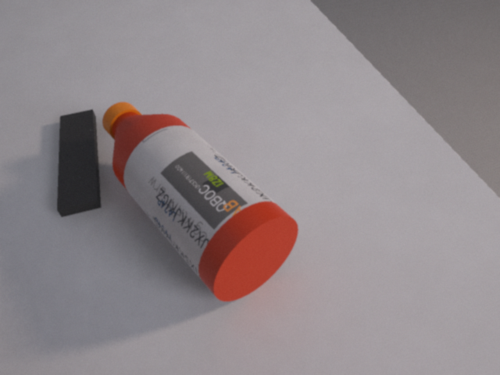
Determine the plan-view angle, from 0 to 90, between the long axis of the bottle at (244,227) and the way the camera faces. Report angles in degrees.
36
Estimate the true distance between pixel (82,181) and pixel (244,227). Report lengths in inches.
6.6
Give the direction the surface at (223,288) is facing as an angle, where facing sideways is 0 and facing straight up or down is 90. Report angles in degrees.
0
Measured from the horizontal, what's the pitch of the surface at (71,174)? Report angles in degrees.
0
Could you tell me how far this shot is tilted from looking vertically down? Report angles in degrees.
41
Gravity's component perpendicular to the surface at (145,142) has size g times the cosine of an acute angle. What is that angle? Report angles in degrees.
18
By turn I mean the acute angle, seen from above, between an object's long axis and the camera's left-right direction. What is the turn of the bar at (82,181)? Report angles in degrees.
74
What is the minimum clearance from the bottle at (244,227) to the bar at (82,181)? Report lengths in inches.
0.9
